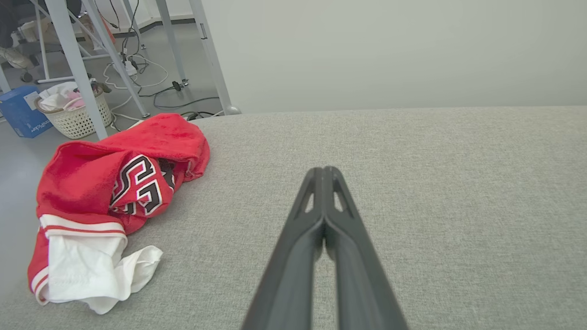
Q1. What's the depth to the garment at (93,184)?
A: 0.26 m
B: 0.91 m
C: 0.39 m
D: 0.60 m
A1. A

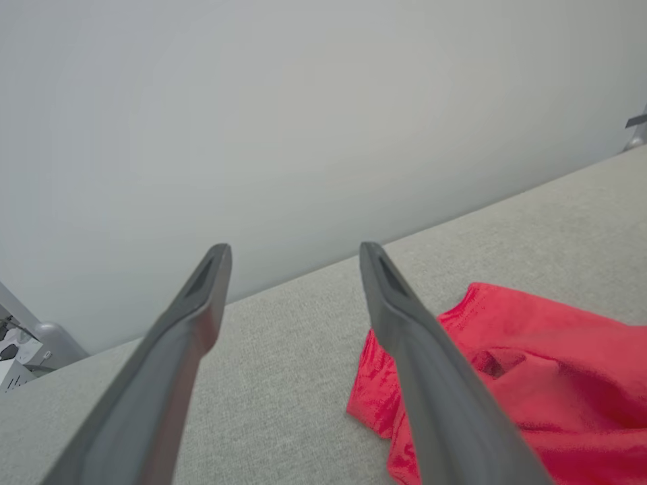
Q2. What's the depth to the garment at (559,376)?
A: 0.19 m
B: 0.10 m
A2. A

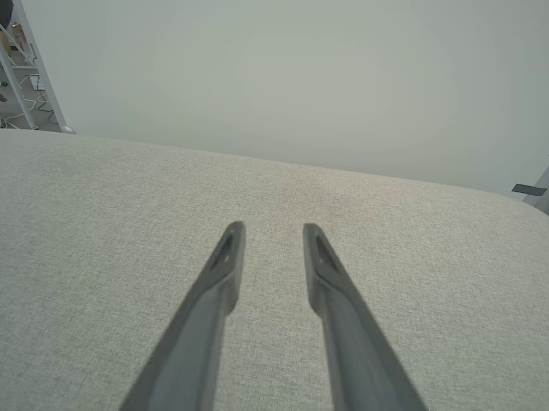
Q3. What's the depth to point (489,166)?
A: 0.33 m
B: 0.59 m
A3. B

